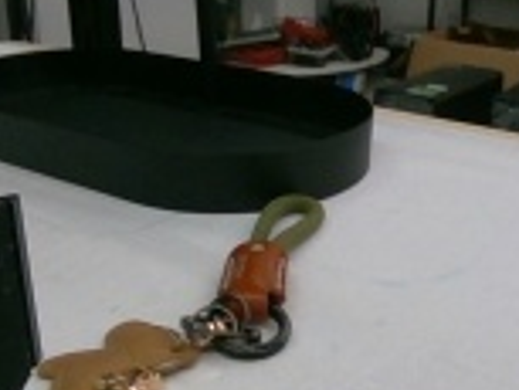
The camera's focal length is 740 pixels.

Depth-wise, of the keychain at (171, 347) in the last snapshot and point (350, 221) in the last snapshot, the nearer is the keychain at (171, 347) in the last snapshot.
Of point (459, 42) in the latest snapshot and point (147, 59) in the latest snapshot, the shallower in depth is point (147, 59) in the latest snapshot.
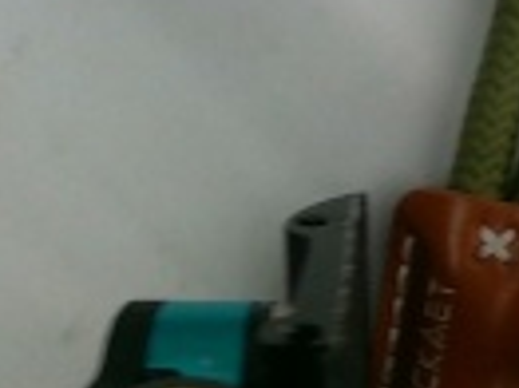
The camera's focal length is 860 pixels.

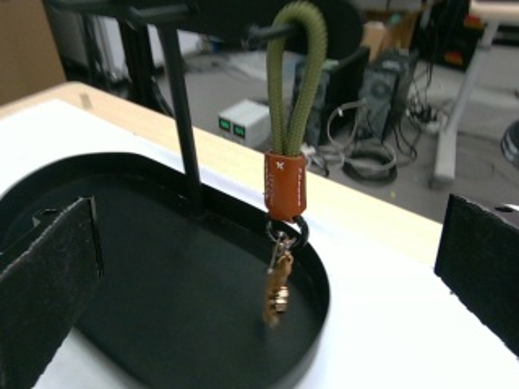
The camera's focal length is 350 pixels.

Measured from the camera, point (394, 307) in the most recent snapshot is 259mm away.
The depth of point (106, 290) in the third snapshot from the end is 279mm.
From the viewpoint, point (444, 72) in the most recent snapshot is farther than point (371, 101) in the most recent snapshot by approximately 847mm.
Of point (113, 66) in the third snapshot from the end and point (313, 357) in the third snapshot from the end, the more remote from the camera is point (113, 66) in the third snapshot from the end.
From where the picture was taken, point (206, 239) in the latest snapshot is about 301mm away.
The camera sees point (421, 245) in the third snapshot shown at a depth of 331mm.
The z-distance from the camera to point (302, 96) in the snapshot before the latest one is 110mm.
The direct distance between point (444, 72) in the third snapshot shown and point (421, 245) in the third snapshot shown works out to 2502mm.
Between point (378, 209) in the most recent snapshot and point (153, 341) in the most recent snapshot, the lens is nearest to point (153, 341) in the most recent snapshot.
